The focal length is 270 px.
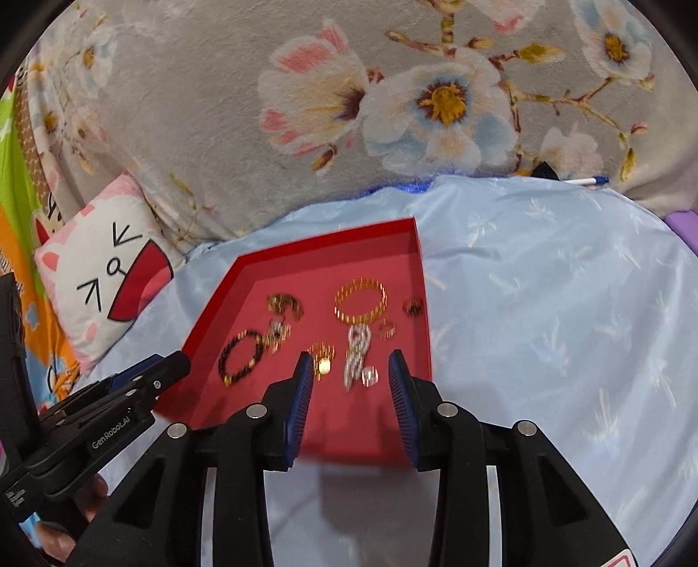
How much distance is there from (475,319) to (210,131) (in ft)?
1.491

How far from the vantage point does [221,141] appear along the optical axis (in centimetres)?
35.3

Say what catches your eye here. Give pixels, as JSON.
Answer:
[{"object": "silver chain", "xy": [357, 358]}]

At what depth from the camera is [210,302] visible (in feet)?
0.954

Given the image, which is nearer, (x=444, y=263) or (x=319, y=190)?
(x=444, y=263)

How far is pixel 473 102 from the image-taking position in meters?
0.264

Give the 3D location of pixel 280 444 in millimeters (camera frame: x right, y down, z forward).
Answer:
(-19, 42, 65)

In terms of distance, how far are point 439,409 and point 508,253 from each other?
0.780 feet

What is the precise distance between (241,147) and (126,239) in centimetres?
31.4

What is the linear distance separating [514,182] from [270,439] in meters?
0.409

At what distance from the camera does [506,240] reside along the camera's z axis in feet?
0.841

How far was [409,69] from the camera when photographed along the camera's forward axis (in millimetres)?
243

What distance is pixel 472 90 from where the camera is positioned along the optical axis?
9.77 inches

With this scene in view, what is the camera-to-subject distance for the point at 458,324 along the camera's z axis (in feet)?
0.729

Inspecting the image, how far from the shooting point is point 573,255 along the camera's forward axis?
211mm

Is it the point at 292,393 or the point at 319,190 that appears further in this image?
the point at 319,190

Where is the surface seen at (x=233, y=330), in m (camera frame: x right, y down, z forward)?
(-0.146, 0.046, 0.312)

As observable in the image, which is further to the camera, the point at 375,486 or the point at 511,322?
the point at 511,322
